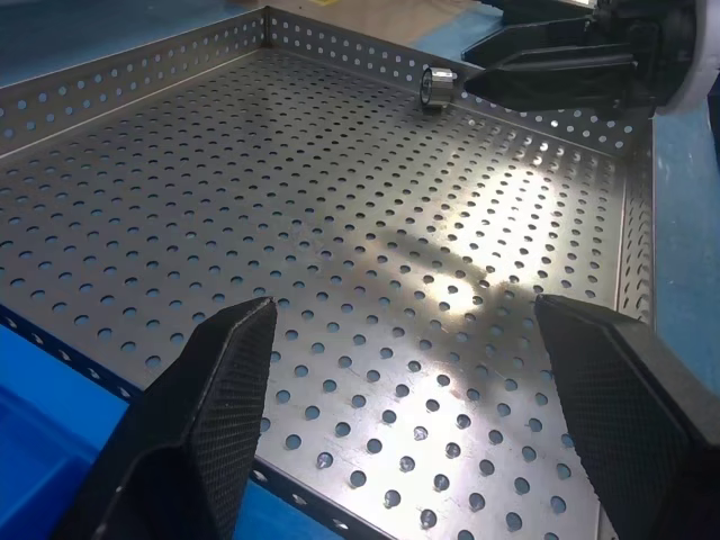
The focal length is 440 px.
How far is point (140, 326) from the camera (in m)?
0.211
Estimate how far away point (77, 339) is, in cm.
20.3
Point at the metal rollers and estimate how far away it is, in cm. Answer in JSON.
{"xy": [438, 87], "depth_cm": 40.5}
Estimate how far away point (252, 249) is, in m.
0.256
